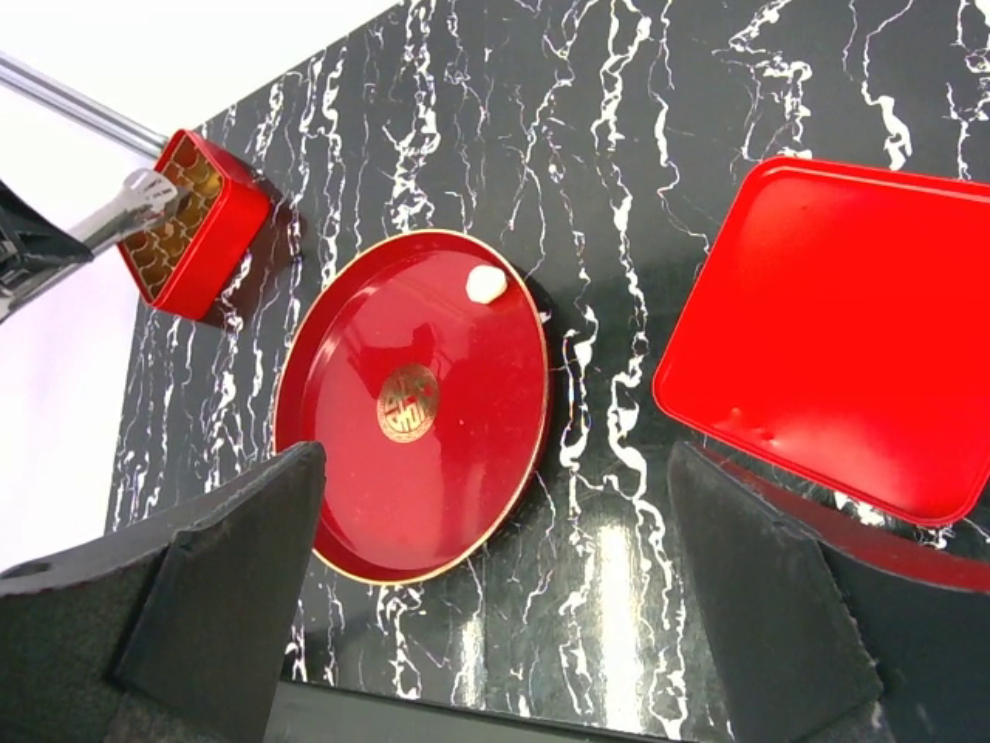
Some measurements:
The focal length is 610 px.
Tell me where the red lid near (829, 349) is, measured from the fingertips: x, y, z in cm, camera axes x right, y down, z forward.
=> (19.9, -3.7, 21.3)
